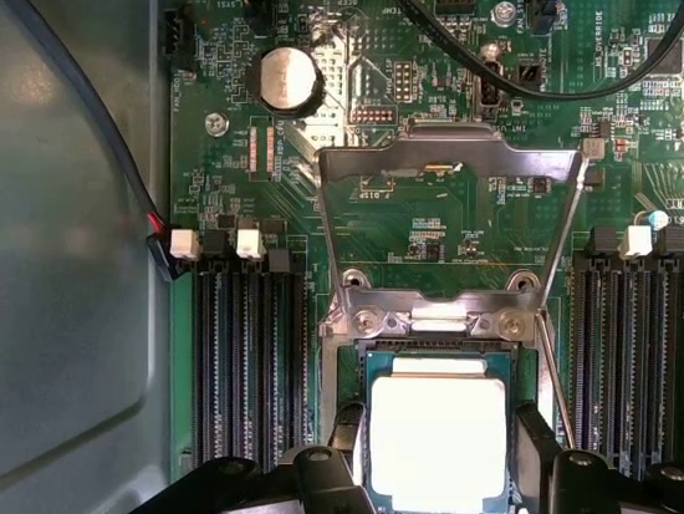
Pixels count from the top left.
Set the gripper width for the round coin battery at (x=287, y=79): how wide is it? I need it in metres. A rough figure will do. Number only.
0.02
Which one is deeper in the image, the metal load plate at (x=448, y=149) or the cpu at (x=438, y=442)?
cpu
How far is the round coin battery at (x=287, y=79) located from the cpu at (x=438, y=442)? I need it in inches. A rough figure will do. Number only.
5
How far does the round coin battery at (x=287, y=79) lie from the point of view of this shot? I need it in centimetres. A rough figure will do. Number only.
16
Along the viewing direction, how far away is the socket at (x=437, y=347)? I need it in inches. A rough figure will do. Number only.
6
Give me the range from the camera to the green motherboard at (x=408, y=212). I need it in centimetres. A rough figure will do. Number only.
16
